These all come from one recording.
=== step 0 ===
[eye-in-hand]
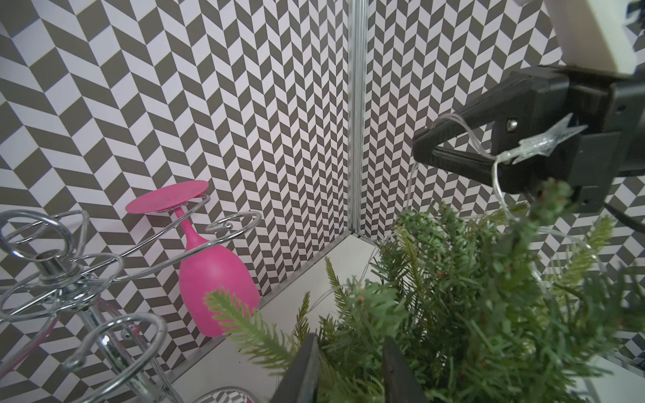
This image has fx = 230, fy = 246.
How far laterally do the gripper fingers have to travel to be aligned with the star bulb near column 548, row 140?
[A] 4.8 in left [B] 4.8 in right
B
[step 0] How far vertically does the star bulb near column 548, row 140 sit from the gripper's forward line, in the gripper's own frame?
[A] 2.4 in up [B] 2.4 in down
A
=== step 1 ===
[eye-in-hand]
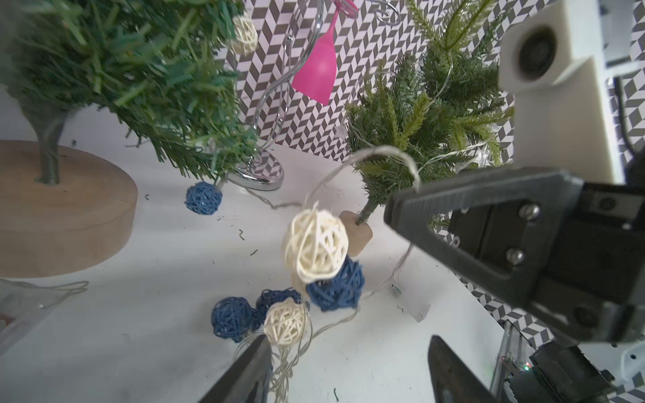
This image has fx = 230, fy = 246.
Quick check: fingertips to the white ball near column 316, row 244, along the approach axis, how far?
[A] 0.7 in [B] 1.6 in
A
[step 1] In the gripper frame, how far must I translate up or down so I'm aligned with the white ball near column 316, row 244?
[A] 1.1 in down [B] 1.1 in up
B
